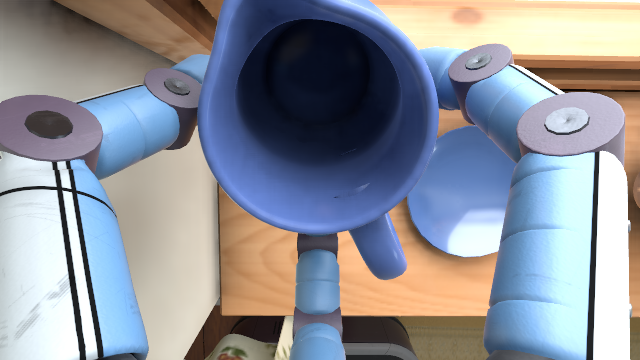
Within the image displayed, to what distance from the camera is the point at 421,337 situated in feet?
3.922

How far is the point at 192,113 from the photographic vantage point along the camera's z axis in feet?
0.312

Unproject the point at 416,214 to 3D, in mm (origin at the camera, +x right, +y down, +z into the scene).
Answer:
(95, 34, 352)

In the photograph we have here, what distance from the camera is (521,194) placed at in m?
0.066

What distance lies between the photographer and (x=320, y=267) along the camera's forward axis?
138mm

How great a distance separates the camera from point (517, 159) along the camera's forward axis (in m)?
0.081

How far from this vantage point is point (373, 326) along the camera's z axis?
1034mm

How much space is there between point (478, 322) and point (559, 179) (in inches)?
51.92

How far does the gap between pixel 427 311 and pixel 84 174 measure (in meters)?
0.379

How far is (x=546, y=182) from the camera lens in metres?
0.063

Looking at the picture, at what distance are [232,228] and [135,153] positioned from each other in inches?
11.46

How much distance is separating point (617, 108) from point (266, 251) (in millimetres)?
333

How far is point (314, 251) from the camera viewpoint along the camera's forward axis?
0.465ft

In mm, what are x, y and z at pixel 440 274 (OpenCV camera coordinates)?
(126, 99, 374)

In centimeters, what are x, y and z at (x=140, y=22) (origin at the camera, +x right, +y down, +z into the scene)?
(-7.8, -6.9, 15.6)

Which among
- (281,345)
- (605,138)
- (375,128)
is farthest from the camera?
(281,345)

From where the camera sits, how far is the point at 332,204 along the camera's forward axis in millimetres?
113

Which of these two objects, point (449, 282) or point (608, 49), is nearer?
point (608, 49)

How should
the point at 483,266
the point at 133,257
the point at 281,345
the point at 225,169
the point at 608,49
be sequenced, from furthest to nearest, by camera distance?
the point at 483,266 → the point at 281,345 → the point at 608,49 → the point at 133,257 → the point at 225,169

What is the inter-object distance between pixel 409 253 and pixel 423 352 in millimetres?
1006

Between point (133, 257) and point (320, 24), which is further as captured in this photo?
point (133, 257)

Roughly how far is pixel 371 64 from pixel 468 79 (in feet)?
0.275

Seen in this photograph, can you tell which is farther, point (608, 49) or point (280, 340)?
point (280, 340)
